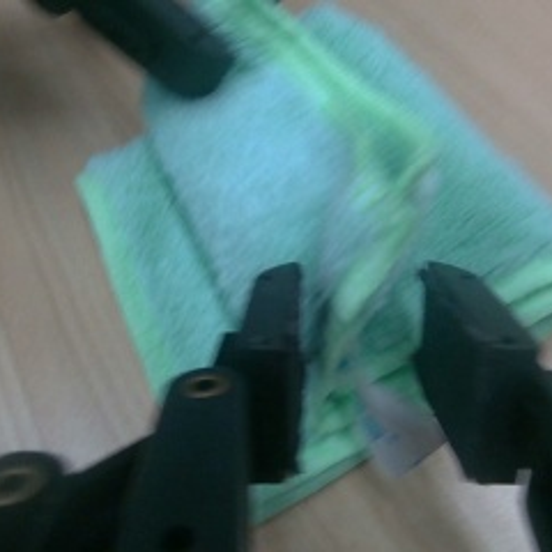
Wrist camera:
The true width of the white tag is 1.2cm.
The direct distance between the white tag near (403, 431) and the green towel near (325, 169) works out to 6.2cm.
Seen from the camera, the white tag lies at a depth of 10.5cm.
